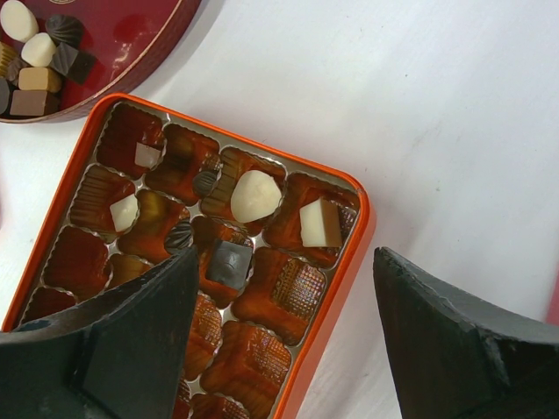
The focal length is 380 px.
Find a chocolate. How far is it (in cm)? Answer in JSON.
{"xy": [72, 63], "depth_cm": 29.6}
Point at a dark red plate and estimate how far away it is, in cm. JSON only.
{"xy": [136, 28], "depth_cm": 30.2}
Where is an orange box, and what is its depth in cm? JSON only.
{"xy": [299, 301], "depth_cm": 22.9}
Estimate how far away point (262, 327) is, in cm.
20.5
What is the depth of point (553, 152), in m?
0.211
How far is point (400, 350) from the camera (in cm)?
11.3
